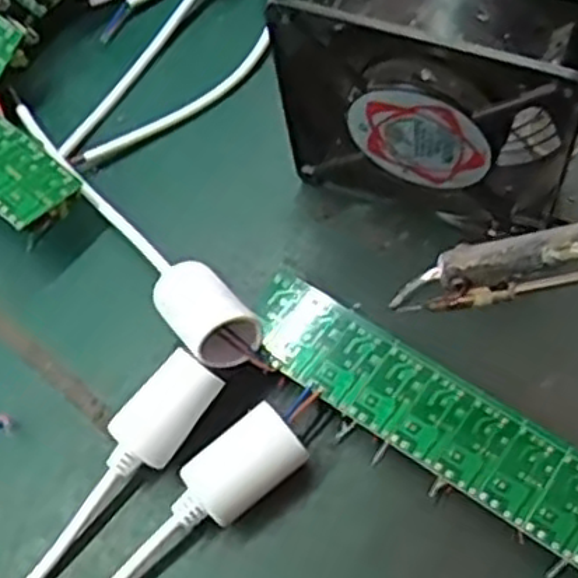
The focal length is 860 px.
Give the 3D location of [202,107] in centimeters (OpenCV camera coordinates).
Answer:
(-4.2, -9.0, 43.1)

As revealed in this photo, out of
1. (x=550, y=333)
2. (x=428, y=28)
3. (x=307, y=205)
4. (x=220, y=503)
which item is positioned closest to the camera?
(x=428, y=28)

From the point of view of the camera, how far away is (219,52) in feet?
1.57

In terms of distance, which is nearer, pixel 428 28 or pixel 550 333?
pixel 428 28

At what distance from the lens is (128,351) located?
38.4 centimetres

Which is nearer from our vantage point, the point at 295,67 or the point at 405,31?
the point at 405,31

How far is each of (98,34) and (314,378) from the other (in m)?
0.23

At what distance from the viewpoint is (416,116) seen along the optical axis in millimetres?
331

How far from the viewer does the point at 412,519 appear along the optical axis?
0.34m

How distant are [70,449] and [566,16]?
26.0 centimetres

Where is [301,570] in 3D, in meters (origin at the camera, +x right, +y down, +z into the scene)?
(0.005, 0.110, 0.339)

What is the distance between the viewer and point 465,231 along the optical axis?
0.39 m

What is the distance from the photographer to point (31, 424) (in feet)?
1.24

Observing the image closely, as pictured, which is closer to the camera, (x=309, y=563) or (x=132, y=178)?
(x=309, y=563)

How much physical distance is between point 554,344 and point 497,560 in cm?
9.6

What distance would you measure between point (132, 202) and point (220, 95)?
70 millimetres

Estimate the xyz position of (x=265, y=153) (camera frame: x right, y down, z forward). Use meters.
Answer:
(-0.011, -0.066, 0.420)

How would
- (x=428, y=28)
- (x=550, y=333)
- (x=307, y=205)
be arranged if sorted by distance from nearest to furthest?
(x=428, y=28), (x=550, y=333), (x=307, y=205)

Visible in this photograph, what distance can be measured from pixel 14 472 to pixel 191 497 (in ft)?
0.27

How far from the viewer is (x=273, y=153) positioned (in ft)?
1.37

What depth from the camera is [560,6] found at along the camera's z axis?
0.968 ft

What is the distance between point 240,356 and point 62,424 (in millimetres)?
83

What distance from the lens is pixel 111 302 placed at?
395mm
